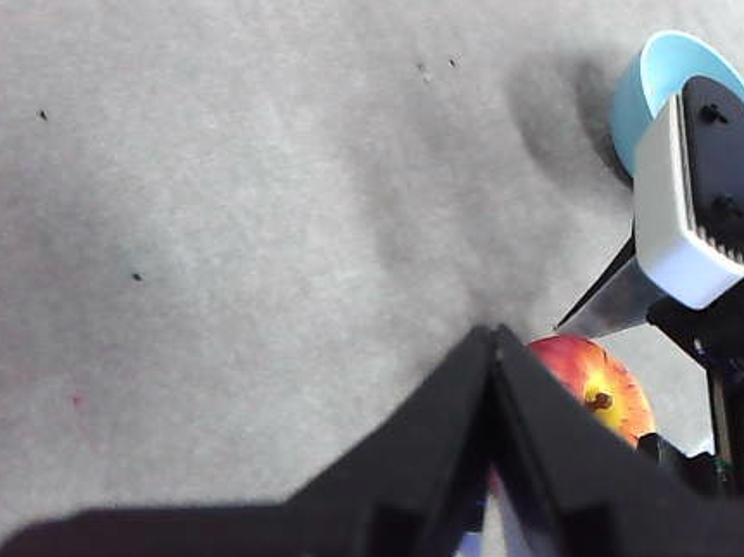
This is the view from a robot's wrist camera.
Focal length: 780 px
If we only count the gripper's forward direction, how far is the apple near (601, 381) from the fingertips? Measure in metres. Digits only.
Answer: 0.165
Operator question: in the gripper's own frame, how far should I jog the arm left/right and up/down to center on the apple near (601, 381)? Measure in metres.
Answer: 0.044 to the right, 0.112 down
